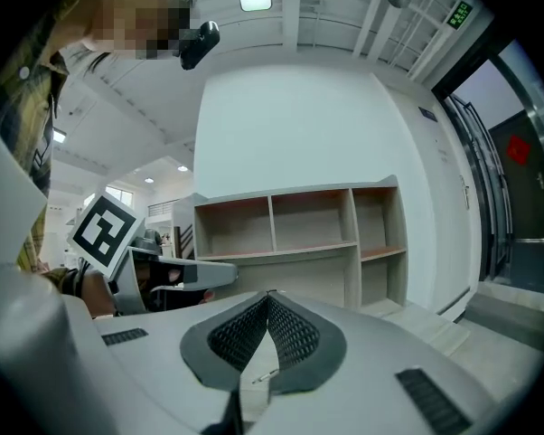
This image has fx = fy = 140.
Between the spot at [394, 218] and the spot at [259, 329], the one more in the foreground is the spot at [259, 329].
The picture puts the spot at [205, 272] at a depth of 0.143 m.
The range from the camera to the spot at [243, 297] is 0.092 m.
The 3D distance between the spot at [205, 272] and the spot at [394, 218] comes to 0.739 m.
